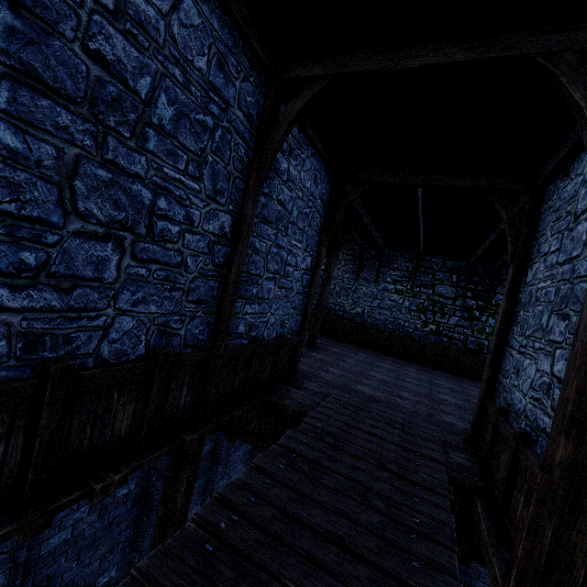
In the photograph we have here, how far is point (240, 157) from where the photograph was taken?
3.79 meters

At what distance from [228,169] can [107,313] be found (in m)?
2.17

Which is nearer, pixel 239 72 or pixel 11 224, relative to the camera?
pixel 11 224

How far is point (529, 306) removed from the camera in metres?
4.54

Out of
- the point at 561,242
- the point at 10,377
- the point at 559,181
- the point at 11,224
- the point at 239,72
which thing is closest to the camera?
the point at 11,224

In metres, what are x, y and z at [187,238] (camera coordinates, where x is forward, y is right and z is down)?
(3.30, -1.19, -0.61)

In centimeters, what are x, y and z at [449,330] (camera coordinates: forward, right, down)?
(1338, 713, 169)

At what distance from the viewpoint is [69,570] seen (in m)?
4.14

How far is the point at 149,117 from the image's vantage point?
8.57 ft

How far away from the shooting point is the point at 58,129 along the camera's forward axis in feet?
6.72

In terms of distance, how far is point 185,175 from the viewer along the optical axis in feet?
10.1

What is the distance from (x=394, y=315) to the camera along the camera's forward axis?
14.4 metres

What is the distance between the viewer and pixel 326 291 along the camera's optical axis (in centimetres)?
1104

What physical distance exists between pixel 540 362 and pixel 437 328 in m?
10.6

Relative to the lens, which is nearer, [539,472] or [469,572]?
[539,472]

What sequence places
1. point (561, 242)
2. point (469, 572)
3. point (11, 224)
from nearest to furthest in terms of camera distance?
point (11, 224) < point (561, 242) < point (469, 572)

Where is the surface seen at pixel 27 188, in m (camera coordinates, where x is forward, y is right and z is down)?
(1.97, -1.79, -0.70)

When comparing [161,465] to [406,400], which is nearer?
[161,465]

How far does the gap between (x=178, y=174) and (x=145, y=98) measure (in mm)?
670

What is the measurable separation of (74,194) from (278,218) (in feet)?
10.3

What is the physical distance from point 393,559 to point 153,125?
4.19 meters

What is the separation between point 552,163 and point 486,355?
34.3ft

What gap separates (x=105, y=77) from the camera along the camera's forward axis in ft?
7.32
